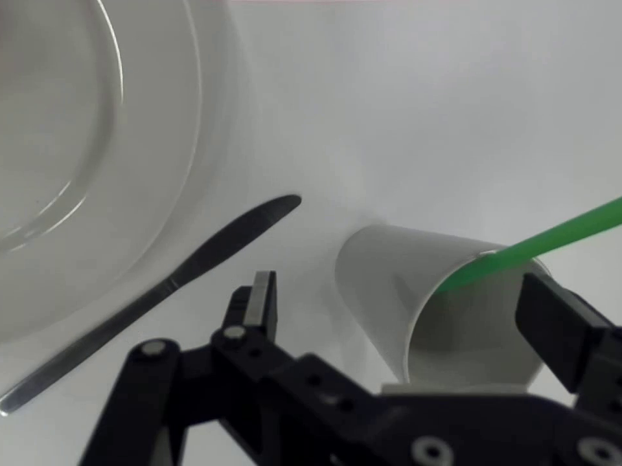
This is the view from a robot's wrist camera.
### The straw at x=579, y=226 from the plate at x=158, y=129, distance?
Approximately 18.4 cm.

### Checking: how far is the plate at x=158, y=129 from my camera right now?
21.6 cm.

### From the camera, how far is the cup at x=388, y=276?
I'd say 22.2 cm.

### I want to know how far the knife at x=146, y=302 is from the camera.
Maybe 25.4 cm.

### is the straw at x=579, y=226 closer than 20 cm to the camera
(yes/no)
Yes

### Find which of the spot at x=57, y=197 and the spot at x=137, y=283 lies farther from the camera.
The spot at x=137, y=283 is the more distant one.

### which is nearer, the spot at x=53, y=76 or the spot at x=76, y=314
Pretty sure it's the spot at x=53, y=76.

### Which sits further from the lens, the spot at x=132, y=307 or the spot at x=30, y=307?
The spot at x=132, y=307 is the more distant one.

